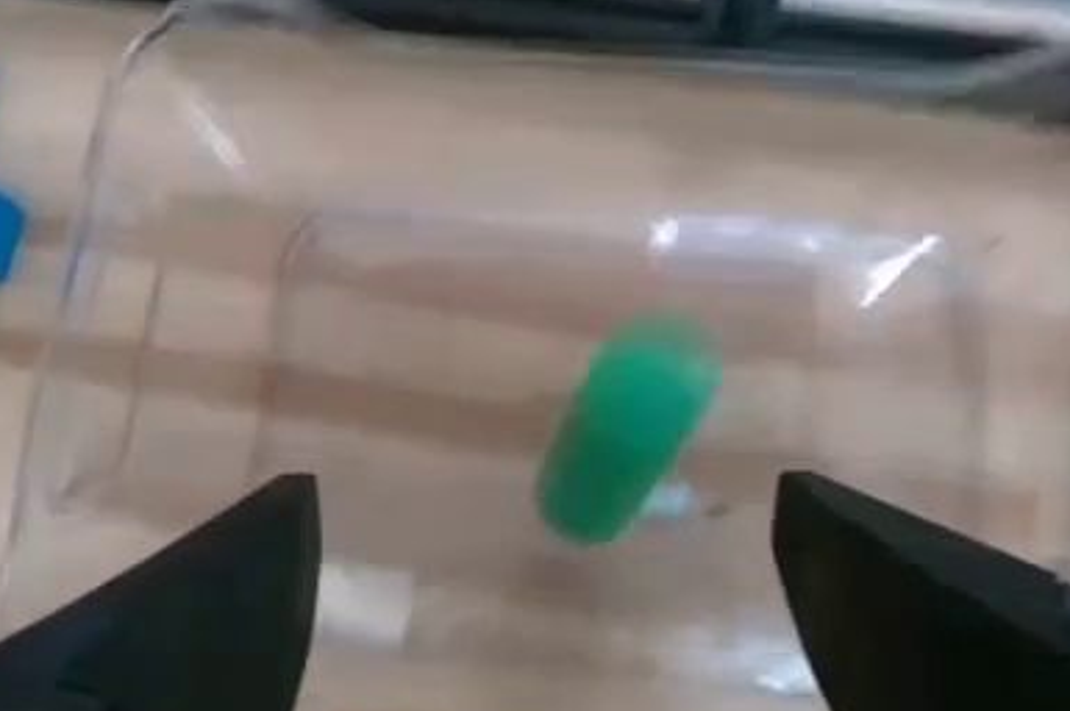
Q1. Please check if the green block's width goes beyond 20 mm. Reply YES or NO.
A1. YES

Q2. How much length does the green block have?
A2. It comes to about 80 mm.

